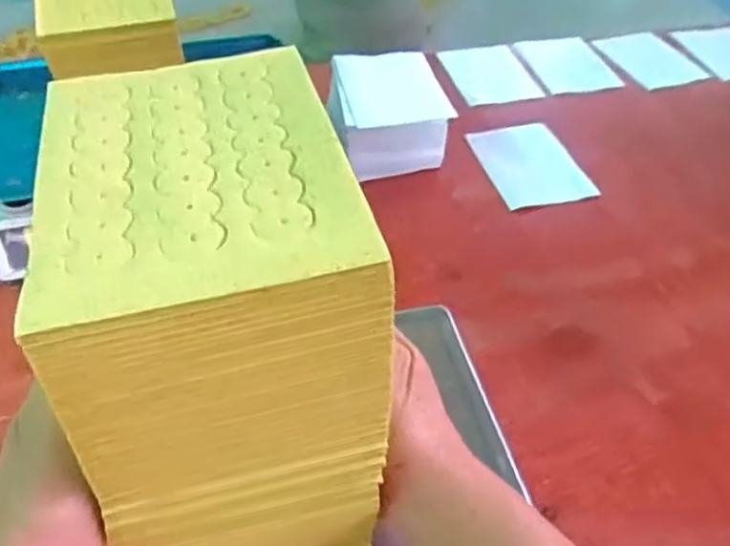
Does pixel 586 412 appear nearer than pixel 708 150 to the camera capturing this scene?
Yes

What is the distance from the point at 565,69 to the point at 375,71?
33.0cm

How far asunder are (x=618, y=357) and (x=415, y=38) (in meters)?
2.216

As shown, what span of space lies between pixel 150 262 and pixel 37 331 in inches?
1.59

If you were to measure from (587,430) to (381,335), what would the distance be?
36.7 cm

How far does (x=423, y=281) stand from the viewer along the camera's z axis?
644 mm

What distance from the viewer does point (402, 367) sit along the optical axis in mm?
320

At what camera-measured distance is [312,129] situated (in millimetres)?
272

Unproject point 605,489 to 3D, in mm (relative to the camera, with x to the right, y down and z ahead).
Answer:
(182, 164, 507)

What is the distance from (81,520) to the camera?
0.856ft

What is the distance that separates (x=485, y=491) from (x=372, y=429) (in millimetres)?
64

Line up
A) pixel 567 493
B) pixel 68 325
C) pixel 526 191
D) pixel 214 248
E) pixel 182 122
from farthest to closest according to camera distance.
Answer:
1. pixel 526 191
2. pixel 567 493
3. pixel 182 122
4. pixel 214 248
5. pixel 68 325

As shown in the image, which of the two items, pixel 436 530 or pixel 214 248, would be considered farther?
pixel 436 530

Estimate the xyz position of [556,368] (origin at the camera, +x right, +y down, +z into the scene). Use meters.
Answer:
(0.167, 0.084, 0.583)

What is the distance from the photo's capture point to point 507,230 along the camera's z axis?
69.6 cm

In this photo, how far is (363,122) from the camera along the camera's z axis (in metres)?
0.711

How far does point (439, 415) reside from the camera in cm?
32.0

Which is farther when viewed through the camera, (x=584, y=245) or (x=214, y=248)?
(x=584, y=245)

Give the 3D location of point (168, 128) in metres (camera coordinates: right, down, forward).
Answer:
(-0.082, -0.061, 0.281)

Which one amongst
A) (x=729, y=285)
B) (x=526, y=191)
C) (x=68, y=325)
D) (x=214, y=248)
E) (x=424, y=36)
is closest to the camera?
(x=68, y=325)

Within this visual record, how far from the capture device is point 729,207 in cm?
72.0

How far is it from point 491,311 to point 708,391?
19.2cm

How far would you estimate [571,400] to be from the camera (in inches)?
22.06
